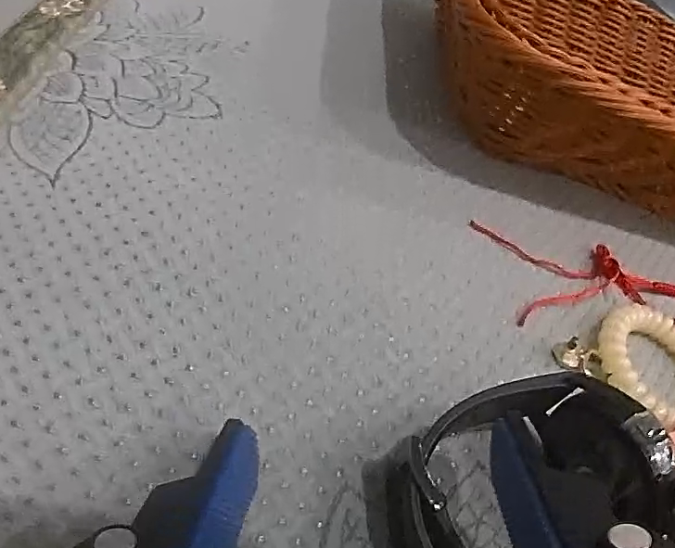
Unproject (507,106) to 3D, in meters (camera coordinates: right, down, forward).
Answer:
(0.067, -0.067, 0.212)

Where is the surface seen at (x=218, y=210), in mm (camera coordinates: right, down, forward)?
(-38, -20, 177)

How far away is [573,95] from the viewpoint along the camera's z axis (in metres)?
0.183

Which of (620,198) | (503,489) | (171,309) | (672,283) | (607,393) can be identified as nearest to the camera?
(503,489)

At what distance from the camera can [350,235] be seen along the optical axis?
0.606ft

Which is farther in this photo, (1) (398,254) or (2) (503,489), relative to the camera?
(1) (398,254)

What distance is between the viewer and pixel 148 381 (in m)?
0.134

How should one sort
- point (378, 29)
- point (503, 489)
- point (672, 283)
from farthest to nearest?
point (378, 29)
point (672, 283)
point (503, 489)

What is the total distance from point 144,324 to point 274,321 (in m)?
0.036

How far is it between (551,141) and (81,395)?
197mm

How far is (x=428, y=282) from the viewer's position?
0.180 meters

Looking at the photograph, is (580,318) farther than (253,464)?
Yes

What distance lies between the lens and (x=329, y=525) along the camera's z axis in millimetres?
123

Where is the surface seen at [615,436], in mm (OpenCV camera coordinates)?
(64, 37, 117)

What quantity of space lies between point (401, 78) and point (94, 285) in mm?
181

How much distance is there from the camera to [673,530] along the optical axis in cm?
10.3

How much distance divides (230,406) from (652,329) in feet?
0.508

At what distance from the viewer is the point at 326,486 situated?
0.129m

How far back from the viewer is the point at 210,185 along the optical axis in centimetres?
18.3

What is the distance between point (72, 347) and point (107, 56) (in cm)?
14.4

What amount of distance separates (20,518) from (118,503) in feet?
0.077

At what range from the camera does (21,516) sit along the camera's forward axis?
0.104 meters

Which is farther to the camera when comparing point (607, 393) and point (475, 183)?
point (475, 183)
